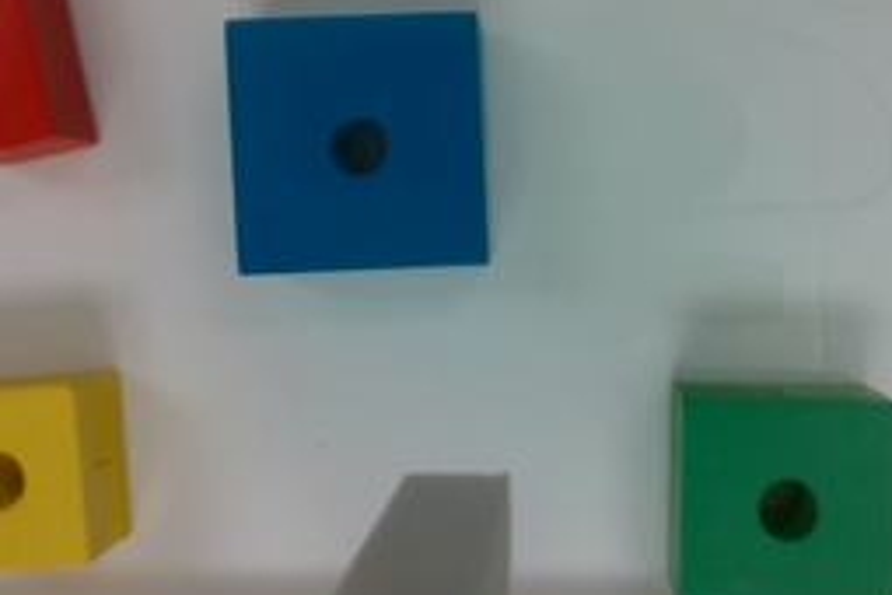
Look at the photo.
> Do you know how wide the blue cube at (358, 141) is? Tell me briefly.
The blue cube at (358, 141): about 6.8 cm.
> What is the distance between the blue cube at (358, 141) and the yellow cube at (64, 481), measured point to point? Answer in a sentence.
The distance is about 12.2 cm.
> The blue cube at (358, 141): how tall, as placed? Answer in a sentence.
Its top is 2.9 cm up.
